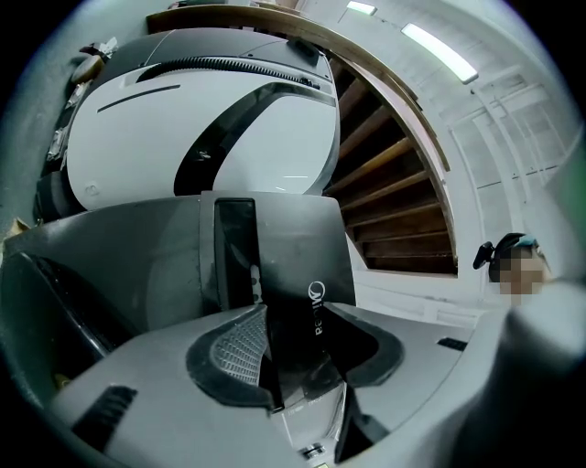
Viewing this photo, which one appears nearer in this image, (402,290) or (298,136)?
(298,136)

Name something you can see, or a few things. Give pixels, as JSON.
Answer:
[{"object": "dark glossy detergent drawer", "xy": [306, 261]}]

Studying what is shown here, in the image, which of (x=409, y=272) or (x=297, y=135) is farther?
(x=409, y=272)

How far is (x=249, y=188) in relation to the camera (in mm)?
351

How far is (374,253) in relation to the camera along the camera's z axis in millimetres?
1697

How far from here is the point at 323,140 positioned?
1.094 feet

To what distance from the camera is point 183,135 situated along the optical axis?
202 millimetres

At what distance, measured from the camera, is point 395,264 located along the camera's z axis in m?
1.520

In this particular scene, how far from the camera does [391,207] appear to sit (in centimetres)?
115.2

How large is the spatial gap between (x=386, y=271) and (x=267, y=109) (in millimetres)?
1965

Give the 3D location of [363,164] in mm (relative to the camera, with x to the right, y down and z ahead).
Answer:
(648, -643, 1067)

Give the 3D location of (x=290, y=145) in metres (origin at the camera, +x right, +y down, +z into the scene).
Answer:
(-0.001, -0.227, 0.311)

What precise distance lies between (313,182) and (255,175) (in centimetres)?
17.7

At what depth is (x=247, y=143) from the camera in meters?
0.270

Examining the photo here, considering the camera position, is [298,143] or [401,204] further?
[401,204]

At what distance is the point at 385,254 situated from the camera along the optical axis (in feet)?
4.980

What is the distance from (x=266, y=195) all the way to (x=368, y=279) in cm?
208.0

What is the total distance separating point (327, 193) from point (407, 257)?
4.032 feet
